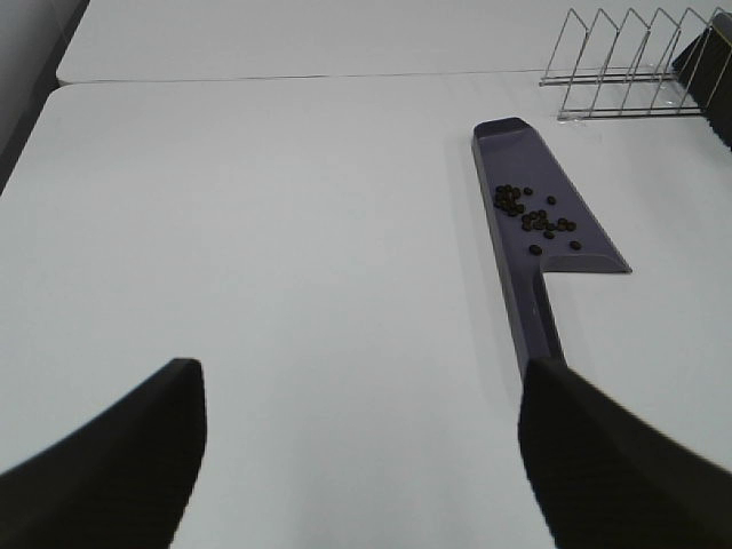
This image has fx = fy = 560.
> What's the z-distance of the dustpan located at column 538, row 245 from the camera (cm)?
Around 50 cm
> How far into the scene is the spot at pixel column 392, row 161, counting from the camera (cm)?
Around 57 cm
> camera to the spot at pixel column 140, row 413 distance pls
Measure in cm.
Around 9 cm
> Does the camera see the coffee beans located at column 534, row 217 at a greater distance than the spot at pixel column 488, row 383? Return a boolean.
True
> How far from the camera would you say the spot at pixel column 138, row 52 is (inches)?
Around 27 in
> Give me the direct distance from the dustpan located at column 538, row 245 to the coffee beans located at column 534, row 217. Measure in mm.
Around 33 mm
